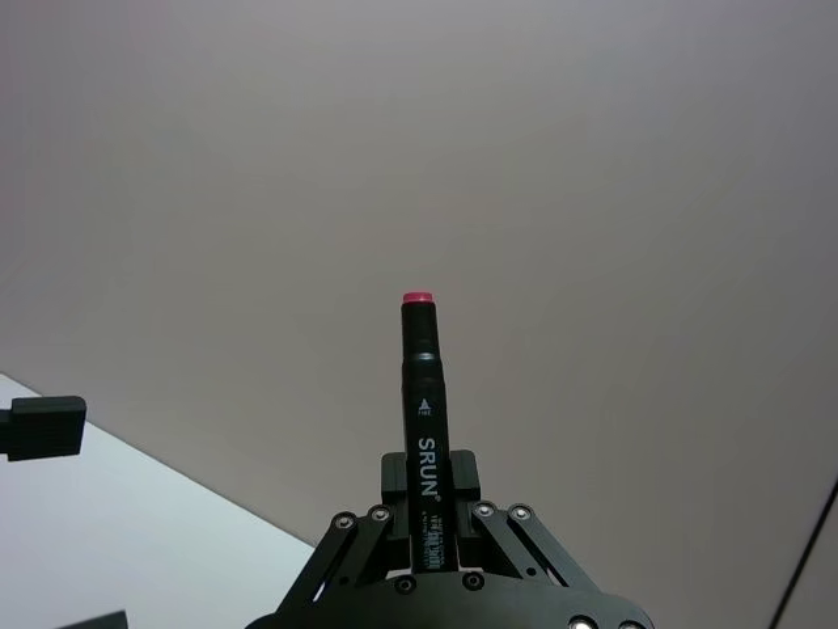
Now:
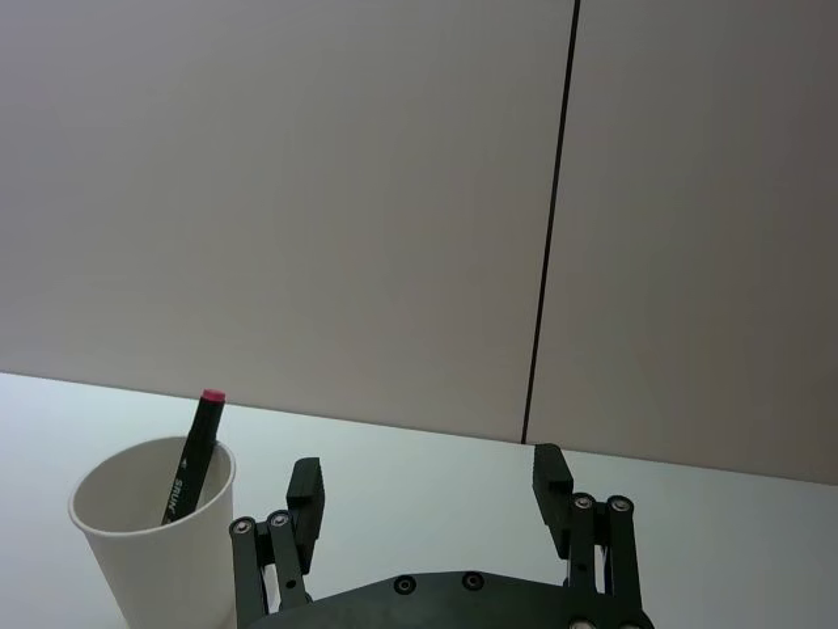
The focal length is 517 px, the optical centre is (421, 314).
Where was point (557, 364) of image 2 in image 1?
[714, 592]
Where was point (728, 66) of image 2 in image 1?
out of view
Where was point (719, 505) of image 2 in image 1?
out of view
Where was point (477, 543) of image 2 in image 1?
out of view
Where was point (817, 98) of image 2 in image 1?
out of view
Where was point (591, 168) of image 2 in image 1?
[815, 387]
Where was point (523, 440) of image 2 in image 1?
out of view
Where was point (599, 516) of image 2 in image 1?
on the gripper
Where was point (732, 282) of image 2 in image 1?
out of view
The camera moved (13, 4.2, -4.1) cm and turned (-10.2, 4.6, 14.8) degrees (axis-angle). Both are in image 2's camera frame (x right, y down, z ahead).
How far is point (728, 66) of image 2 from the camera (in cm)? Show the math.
In image 1: out of view, so can't triangulate
Estimated depth ~ 44.7 cm
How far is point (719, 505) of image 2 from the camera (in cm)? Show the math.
In image 1: out of view, so can't triangulate
Estimated depth ~ 53.7 cm
